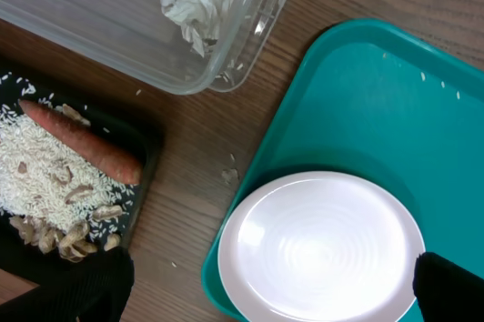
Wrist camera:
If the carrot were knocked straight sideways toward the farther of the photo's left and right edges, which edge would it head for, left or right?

right

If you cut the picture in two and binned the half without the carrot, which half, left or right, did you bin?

right

